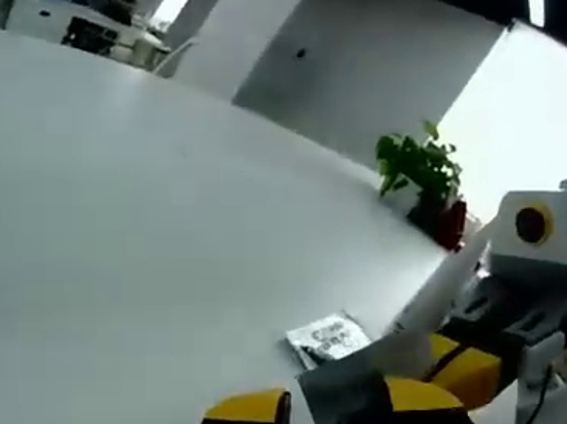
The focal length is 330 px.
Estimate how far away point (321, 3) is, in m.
3.068
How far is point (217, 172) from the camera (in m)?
0.471
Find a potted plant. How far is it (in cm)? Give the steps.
Location: (414, 167)
Edge pixels: (380, 193), (460, 180)
Apparent span = √((460 - 380)² + (193 - 180)²) = 81 px
Real span ≈ 29.7 cm
Depth = focal length · real span / apparent span = 330 · 29.7 / 81 = 121.0 cm
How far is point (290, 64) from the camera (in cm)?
322.9
